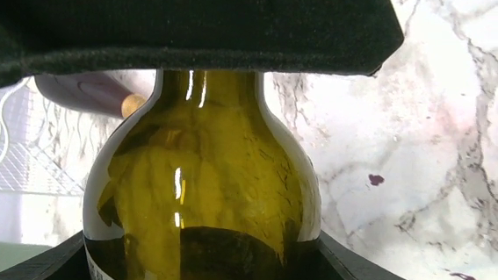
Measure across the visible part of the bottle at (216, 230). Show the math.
Physical size ≈ 6.9 cm
Endpoints: (83, 230), (319, 230)
Size in the image = 319 − 83 = 236 px
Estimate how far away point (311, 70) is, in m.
0.078
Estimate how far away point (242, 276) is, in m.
0.086
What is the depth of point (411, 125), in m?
0.219
